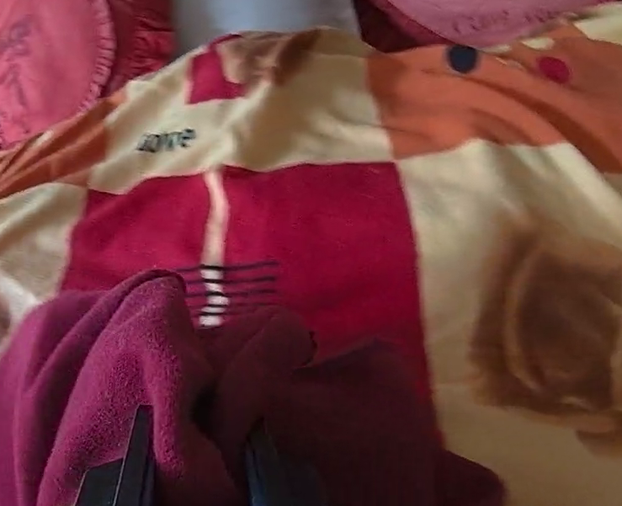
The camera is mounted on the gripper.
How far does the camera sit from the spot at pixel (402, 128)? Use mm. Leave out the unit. 371
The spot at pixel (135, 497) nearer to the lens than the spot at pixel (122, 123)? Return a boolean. true
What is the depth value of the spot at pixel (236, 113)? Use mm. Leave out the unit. 390
